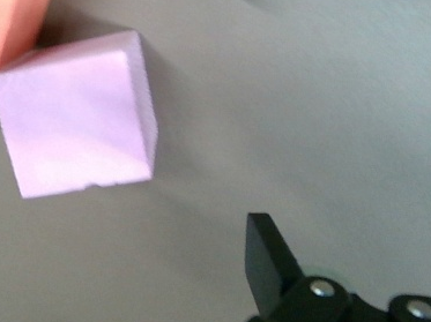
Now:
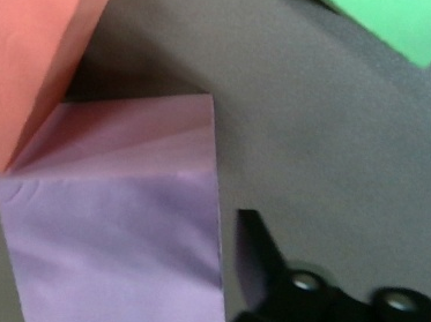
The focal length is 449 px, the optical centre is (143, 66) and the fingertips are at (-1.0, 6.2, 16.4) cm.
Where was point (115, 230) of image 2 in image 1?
[68, 103]
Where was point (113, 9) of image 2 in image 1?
out of view
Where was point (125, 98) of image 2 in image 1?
[79, 40]
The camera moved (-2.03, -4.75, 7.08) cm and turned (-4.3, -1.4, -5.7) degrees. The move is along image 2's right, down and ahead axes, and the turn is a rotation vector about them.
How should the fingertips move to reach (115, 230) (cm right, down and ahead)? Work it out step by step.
In image 1: (68, 103)
Lens distortion: small
Without the rotation = (68, 103) rotated by (4.3, 1.4, 5.7) degrees = (78, 62)
Shift in y = 62 − 230 = -168 px
Pixels from centre = 62 − 66 = -4 px
Depth = (focal length × move down − pixels from centre × move ahead) / shift = (449 × (-4.75) − (-4) × 7.08) / (-168) = (-2132.75 − (-28.32)) / (-168) = -2104.43 / (-168) = 12.5 cm
Right of the camera = (x − centre x) × depth / focal length = (115 − 143) × 12.5 / 449 = -0.8 cm
Down from the camera = (y − centre y) × depth / focal length = (230 − 66) × 12.5 / 449 = 4.6 cm
From the fingertips = (right, down, depth) − fingertips = (-0.8, 4.6, 12.5) − (-1.0, 6.2, 16.4) = (0.2, -1.6, -3.9) cm
Would closing now pinch that exact spot? no
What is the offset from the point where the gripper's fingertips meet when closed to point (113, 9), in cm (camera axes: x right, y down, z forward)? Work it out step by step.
In image 1: out of view, so can't triangulate
Estimated depth ≈ 16.6 cm
Right of the camera = (x − centre x) × depth / focal length = (113 − 143) × 16.6 / 449 = -1.1 cm
Down from the camera = (y − centre y) × depth / focal length = (9 − 66) × 16.6 / 449 = -2.1 cm
From the fingertips = (right, down, depth) − fingertips = (-1.1, -2.1, 16.6) − (-1.0, 6.2, 16.4) = (-0.1, -8.3, 0.2) cm
Would closing now pinch that exact spot? no
